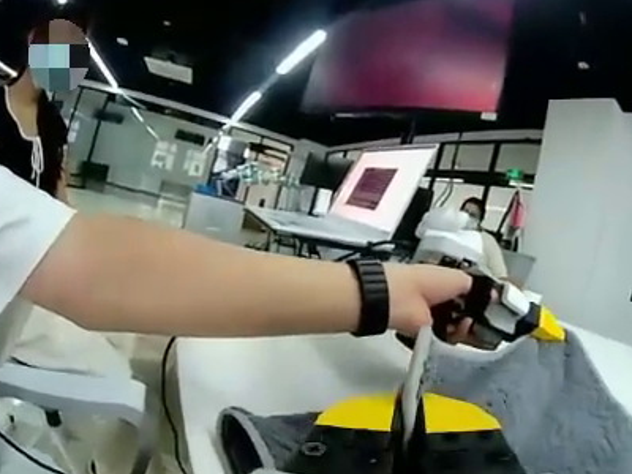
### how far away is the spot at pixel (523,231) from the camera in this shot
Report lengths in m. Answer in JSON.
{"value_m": 2.49}

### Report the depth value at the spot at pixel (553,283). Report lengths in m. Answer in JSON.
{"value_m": 2.21}

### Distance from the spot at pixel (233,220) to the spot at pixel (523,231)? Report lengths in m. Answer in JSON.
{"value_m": 2.91}

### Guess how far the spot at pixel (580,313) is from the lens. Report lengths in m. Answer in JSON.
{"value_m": 1.98}

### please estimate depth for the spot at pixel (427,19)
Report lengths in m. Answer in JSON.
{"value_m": 0.67}

